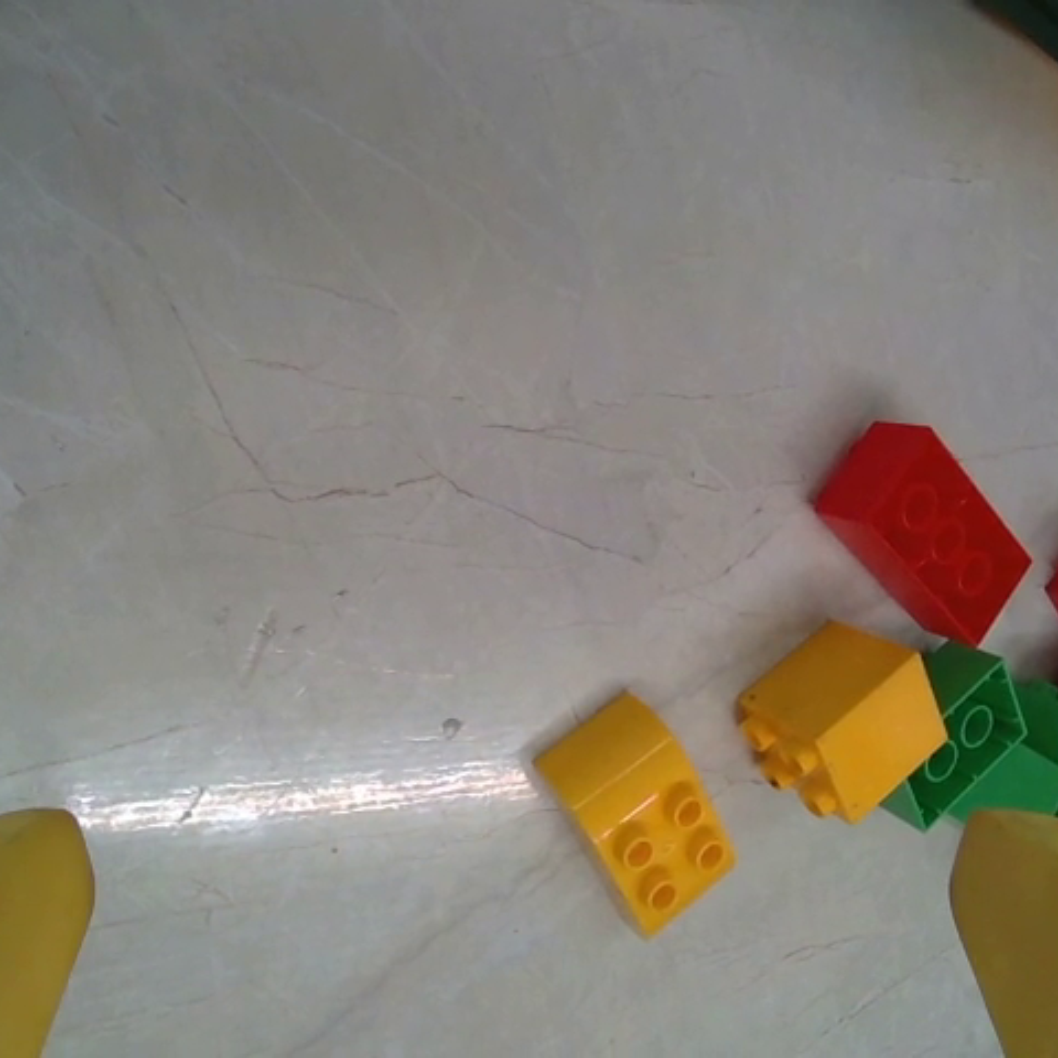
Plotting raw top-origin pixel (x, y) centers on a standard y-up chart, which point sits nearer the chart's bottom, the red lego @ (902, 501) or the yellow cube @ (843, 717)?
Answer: the red lego
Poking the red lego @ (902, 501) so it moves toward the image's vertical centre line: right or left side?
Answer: right
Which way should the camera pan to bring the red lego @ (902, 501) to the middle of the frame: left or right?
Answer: right
